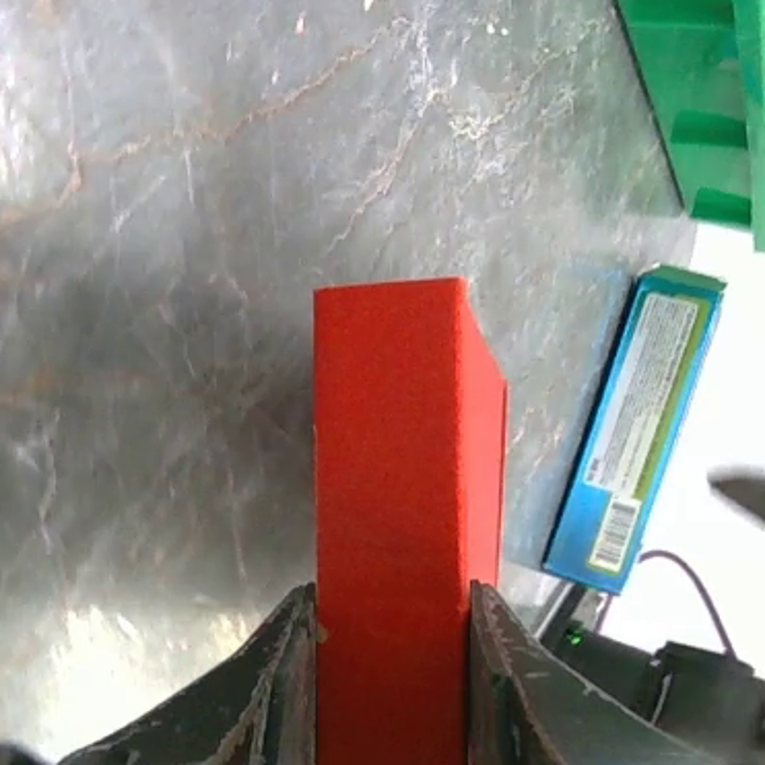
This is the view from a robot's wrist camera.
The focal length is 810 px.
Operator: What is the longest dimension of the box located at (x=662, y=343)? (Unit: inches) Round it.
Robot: Roughly 8 inches
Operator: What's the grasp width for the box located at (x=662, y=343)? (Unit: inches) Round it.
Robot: Roughly 2 inches
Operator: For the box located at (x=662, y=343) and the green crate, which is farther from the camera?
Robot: The box
